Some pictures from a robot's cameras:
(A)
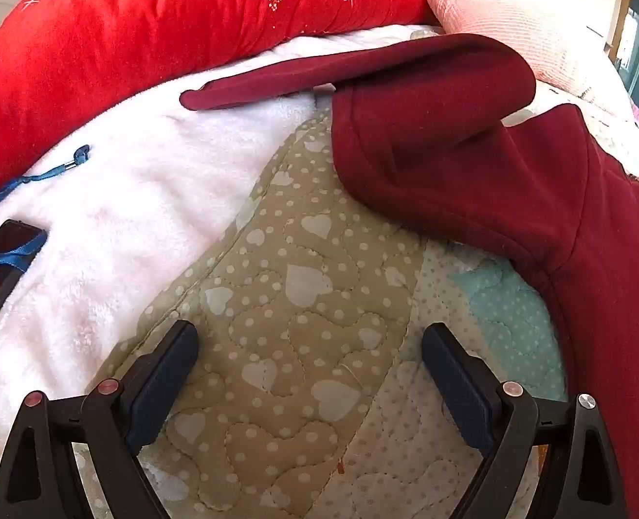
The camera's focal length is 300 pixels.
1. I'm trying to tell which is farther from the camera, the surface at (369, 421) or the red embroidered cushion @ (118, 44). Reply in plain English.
Comparing the red embroidered cushion @ (118, 44) and the surface at (369, 421), the more distant object is the red embroidered cushion @ (118, 44).
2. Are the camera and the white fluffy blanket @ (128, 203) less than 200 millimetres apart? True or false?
True.
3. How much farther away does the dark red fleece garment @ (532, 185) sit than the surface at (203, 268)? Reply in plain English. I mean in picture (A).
The distance from the camera to the dark red fleece garment @ (532, 185) exceeds that to the surface at (203, 268) by 21 millimetres.
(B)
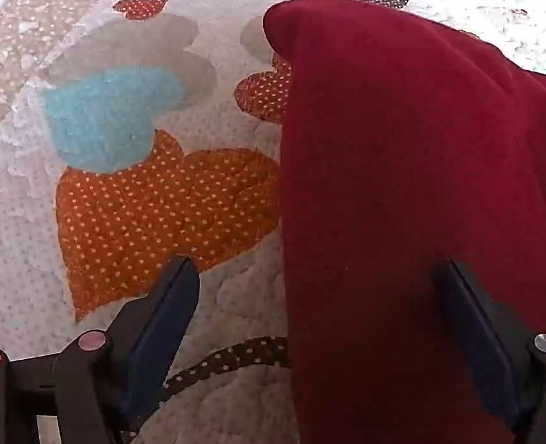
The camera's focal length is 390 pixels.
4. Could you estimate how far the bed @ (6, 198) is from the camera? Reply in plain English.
Seen from the camera, the bed @ (6, 198) lies at a depth of 165 millimetres.
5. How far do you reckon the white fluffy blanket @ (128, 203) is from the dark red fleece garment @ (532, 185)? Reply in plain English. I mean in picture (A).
The dark red fleece garment @ (532, 185) lies at a distance from the white fluffy blanket @ (128, 203) of about 229 millimetres.
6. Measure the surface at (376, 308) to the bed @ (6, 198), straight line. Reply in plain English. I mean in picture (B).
The vector from the surface at (376, 308) to the bed @ (6, 198) has a length of 178 millimetres.
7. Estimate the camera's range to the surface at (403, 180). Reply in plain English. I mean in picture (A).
The z-distance from the camera to the surface at (403, 180) is 128 millimetres.
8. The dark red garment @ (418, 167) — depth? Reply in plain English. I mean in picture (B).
The picture puts the dark red garment @ (418, 167) at a depth of 123 millimetres.
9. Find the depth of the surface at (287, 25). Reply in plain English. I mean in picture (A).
The estimated depth of the surface at (287, 25) from the camera is 256 millimetres.
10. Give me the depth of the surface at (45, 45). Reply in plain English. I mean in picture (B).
Seen from the camera, the surface at (45, 45) lies at a depth of 230 millimetres.
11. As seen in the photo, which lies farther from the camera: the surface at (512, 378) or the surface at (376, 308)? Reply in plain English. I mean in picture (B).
Of the surface at (512, 378) and the surface at (376, 308), the more remote from the camera is the surface at (376, 308).
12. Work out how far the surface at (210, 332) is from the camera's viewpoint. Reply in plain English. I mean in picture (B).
The distance between the lens and the surface at (210, 332) is 148 millimetres.
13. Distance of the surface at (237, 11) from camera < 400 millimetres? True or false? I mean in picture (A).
True.
